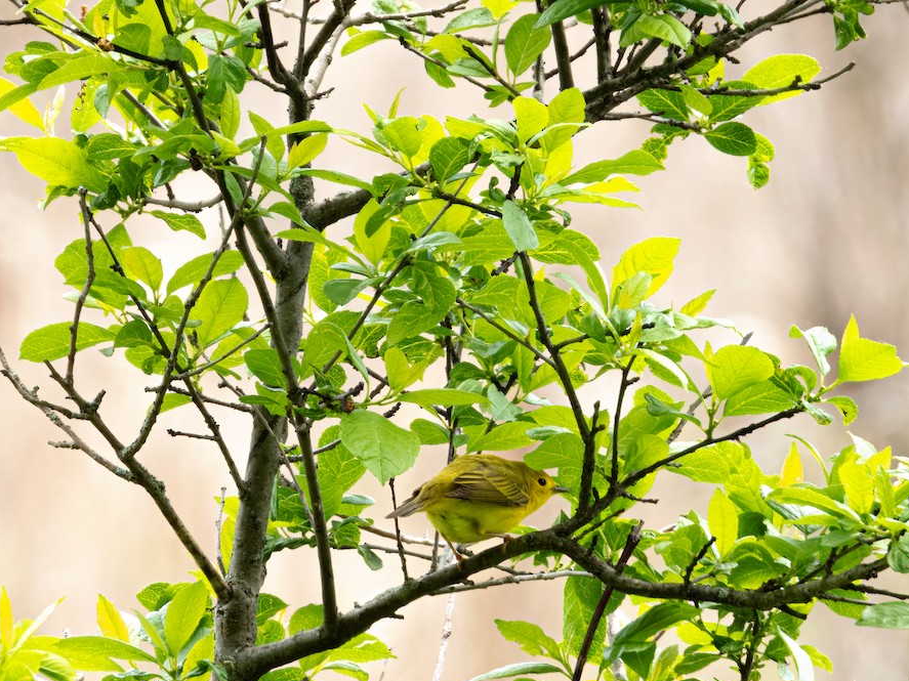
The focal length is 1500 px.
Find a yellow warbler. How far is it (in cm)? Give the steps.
Pixel: (479, 498)
Opposite edges: (387, 515), (567, 490)
Size in the image = √((567 - 387)² + (515 - 490)²) = 182 px
True size ≈ 11.9 cm
Distance from the camera = focal length · true size / size in the image = 1500 · 11.9 / 182 = 98.1 cm
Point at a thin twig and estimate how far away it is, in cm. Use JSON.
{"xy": [440, 665], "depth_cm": 97.7}
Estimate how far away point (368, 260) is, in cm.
74.7
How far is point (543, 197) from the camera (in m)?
0.692
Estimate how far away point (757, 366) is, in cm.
70.8
